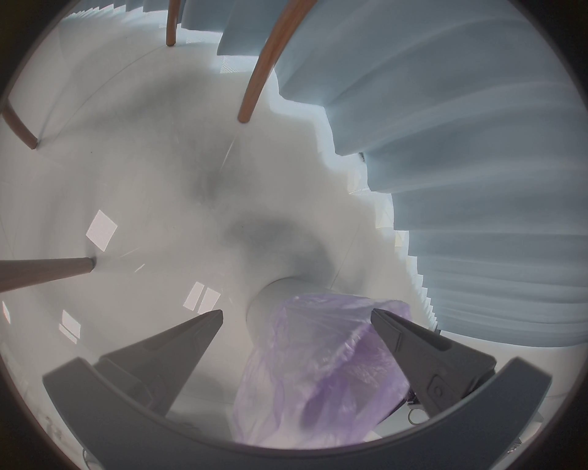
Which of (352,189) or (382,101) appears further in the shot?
(352,189)

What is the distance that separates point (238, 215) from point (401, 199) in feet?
1.775

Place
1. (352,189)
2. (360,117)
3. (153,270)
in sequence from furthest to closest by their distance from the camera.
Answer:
(352,189) → (360,117) → (153,270)

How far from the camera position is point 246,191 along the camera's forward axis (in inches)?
12.06

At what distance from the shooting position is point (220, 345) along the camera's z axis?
271mm

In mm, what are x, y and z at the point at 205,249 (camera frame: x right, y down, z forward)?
(-163, 26, 270)

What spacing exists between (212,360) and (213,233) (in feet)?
0.886

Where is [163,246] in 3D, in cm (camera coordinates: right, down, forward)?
(-23.0, 1.9, 23.0)

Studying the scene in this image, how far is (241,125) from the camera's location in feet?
0.955

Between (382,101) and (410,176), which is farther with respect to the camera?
(410,176)

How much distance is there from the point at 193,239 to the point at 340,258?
36.9cm

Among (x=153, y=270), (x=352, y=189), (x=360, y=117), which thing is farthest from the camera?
(x=352, y=189)

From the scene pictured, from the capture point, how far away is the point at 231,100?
272 mm

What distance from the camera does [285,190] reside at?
0.351 meters

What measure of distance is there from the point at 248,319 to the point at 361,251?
0.384 metres

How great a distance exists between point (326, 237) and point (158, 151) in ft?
1.383

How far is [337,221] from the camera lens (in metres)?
0.433

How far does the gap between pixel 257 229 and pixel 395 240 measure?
23.49 inches

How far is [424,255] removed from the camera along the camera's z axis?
0.572 metres

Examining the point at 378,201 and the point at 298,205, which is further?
the point at 378,201

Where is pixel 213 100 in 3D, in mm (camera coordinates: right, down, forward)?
(-173, -290, 253)

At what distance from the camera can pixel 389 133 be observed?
27.5 cm

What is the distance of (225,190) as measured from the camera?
28.5 cm
